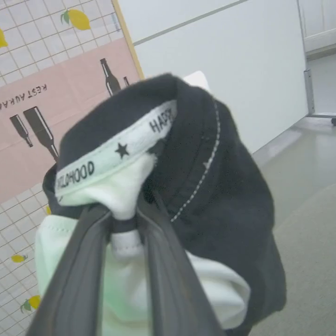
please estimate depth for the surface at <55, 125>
Approximately 67 cm.
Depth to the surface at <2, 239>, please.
The depth is 66 cm.
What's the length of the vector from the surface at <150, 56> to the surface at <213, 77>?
It comes to 38 cm.
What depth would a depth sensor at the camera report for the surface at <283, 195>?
It's about 131 cm away.
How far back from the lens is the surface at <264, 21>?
Close to 135 cm.
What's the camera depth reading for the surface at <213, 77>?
The surface at <213, 77> sits about 123 cm away.
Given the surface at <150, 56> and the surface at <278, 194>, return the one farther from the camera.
Looks like the surface at <278, 194>.
